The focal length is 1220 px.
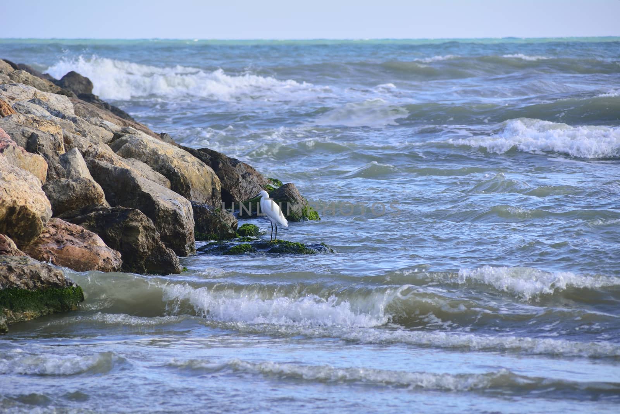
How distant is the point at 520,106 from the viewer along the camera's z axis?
110 ft

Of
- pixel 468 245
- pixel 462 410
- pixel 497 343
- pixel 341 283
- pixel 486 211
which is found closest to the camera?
pixel 462 410

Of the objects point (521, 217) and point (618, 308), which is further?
point (521, 217)

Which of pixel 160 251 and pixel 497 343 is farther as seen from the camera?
pixel 160 251

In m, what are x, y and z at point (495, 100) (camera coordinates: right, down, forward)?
(5.56, -3.18, 36.56)

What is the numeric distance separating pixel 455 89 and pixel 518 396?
37032 millimetres

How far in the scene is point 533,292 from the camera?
10594mm

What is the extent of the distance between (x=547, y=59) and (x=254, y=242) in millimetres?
45262

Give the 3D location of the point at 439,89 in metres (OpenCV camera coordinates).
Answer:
(4.72, -4.30, 44.56)

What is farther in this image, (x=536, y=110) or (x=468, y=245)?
(x=536, y=110)

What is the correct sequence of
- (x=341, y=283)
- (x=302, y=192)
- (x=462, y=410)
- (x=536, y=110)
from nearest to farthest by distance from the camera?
(x=462, y=410)
(x=341, y=283)
(x=302, y=192)
(x=536, y=110)

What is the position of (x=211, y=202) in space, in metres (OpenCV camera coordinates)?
(-1.37, -0.06, 16.95)

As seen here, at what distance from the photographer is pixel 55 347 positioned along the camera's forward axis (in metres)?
8.42

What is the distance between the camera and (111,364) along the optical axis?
7750 mm

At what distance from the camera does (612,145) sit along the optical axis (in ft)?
80.2

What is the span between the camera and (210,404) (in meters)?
6.77

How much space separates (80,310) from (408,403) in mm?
4170

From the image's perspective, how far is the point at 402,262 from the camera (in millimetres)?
12383

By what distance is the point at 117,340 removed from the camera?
8891 mm

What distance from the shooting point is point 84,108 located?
1861 centimetres

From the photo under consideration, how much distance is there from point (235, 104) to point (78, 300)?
30528mm

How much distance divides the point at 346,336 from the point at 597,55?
53909 millimetres

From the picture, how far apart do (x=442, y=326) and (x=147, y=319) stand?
7.79 ft
